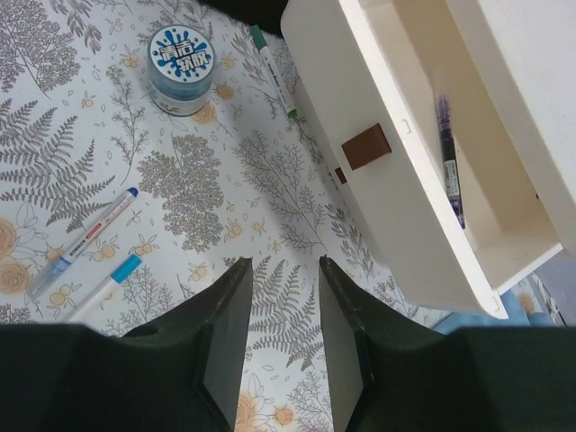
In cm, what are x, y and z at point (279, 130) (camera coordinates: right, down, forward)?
(-1.1, -10.9, 43.5)

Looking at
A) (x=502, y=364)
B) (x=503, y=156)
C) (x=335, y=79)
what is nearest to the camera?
(x=502, y=364)

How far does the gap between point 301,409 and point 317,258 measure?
171 mm

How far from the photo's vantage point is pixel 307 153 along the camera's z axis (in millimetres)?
443

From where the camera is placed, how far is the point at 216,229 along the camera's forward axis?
1.283ft

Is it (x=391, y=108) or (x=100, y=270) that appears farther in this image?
(x=100, y=270)

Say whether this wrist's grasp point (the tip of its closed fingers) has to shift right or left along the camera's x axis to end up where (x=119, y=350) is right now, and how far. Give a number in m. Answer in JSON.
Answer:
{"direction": "left", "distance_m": 0.018}

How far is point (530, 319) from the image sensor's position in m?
0.502

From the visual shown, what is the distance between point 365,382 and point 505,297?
1.696 feet

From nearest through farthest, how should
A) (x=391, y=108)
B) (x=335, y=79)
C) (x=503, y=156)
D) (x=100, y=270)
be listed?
(x=391, y=108) < (x=335, y=79) < (x=503, y=156) < (x=100, y=270)

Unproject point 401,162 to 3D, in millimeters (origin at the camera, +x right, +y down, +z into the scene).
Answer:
(70, -36, 218)

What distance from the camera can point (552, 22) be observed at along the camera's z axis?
0.254 meters

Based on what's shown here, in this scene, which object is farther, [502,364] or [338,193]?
[338,193]

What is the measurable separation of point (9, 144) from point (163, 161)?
141 mm

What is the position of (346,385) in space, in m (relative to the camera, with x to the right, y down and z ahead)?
(0.013, 0.037, 0.079)

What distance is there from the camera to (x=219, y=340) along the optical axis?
3.14 inches

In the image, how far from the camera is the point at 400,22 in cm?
30.6

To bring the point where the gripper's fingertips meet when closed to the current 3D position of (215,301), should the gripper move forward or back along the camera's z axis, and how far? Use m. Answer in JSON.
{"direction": "back", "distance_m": 0.054}

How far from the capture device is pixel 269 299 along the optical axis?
15.74 inches

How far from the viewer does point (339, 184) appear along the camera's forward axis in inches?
17.56

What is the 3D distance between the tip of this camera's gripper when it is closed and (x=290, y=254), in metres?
0.268

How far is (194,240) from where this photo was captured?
38.2 centimetres

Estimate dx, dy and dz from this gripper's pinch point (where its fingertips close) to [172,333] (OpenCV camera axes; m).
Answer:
(-0.022, 0.004, -0.078)

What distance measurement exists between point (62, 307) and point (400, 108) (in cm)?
34.1

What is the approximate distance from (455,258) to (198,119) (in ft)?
1.019

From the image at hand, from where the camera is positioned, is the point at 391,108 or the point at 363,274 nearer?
the point at 391,108

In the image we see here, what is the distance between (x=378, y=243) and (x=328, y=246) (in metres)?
0.159
